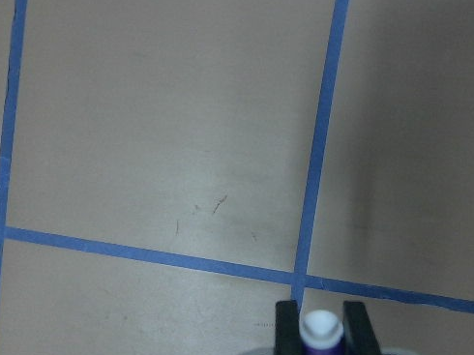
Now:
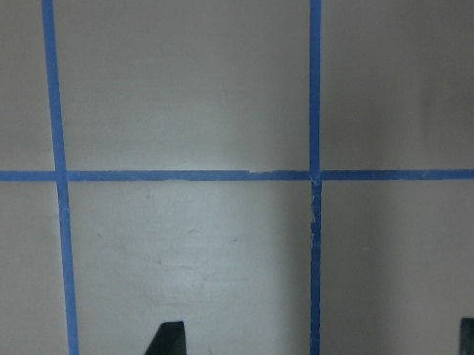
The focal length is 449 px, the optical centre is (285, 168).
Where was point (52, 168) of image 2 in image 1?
[290, 270]
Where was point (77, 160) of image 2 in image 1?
[322, 266]
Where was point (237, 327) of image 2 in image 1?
out of view
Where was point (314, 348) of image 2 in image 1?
out of view
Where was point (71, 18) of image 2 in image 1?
[352, 103]
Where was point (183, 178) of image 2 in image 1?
[441, 306]
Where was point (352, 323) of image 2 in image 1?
out of view
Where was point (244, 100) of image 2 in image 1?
out of view
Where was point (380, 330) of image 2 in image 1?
out of view
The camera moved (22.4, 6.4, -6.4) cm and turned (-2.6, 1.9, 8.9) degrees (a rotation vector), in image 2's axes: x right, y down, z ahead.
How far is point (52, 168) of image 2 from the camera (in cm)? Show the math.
In image 1: (290, 270)
Lens distortion: small
Without the rotation = (290, 270) rotated by (2.6, -1.9, -8.9) degrees = (289, 248)
Disparity in x = 289 - 52 = 237 px
Pixels from centre = 289 - 285 = 4 px
Depth = (focal length · move right - pixels from centre · move ahead) / disparity = (449 · 22.4 - 4 · (-6.4)) / 237 = (10057.6 - (-25.6)) / 237 = 10083.2 / 237 = 42.5 cm
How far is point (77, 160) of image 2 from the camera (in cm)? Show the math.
In image 1: (322, 266)
Lens distortion: small
Without the rotation = (322, 266) rotated by (2.6, -1.9, -8.9) degrees = (320, 239)
Disparity in x = 320 - 77 = 243 px
Pixels from centre = 320 - 285 = 35 px
Depth = (focal length · move right - pixels from centre · move ahead) / disparity = (449 · 22.4 - 35 · (-6.4)) / 243 = (10057.6 - (-224)) / 243 = 10281.6 / 243 = 42.3 cm
